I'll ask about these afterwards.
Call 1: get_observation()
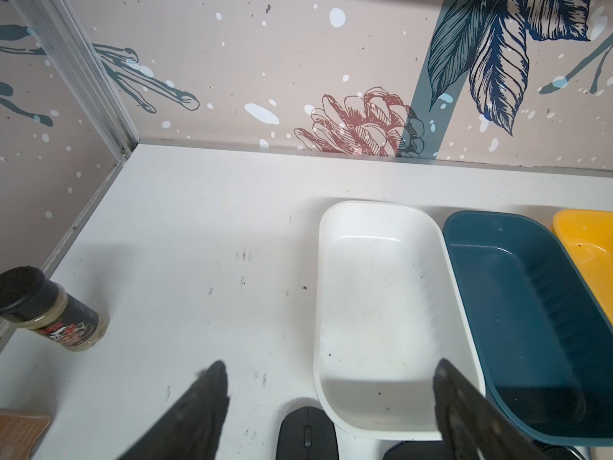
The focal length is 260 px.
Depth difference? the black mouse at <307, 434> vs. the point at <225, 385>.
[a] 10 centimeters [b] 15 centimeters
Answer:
b
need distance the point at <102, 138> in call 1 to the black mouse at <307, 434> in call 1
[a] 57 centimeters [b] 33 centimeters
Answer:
a
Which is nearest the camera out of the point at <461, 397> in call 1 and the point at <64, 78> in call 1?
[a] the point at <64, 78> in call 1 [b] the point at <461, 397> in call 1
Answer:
b
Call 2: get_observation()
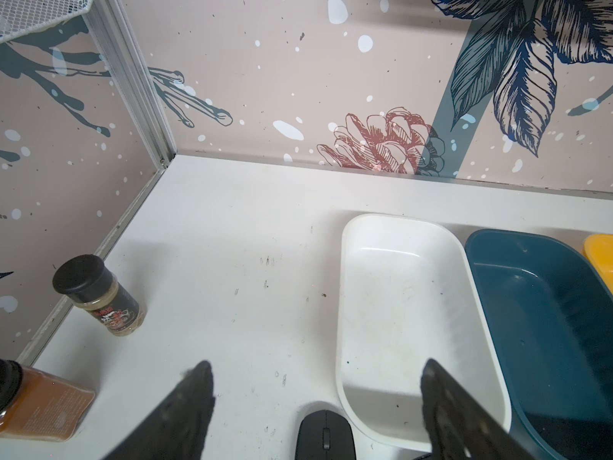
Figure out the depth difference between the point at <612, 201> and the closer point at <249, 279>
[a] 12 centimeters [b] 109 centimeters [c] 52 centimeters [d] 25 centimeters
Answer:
a
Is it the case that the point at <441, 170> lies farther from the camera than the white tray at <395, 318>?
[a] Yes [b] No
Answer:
a
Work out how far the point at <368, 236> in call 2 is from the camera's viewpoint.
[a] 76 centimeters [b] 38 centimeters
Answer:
b
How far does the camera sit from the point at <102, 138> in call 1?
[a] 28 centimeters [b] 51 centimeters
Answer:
b
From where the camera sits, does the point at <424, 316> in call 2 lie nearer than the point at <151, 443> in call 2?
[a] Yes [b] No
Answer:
b
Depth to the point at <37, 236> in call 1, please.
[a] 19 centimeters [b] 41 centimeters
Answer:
b
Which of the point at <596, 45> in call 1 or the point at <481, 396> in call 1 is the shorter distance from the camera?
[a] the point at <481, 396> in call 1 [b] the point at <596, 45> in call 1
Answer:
a
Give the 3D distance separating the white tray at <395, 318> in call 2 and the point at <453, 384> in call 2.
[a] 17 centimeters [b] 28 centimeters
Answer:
b
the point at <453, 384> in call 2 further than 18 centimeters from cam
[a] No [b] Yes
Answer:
a
